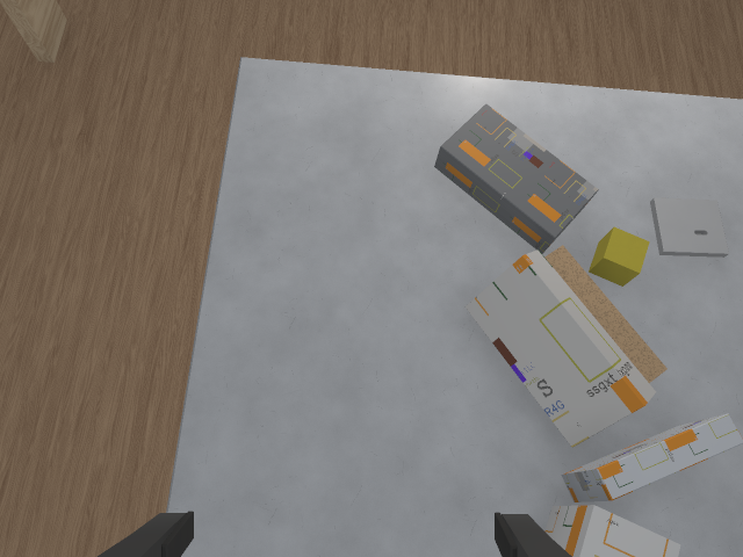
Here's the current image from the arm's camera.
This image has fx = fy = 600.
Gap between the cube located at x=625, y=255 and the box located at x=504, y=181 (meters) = 0.033
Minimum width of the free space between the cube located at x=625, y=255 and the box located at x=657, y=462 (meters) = 0.136
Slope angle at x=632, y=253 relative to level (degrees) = 0
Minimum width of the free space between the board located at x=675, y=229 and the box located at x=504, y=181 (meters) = 0.071
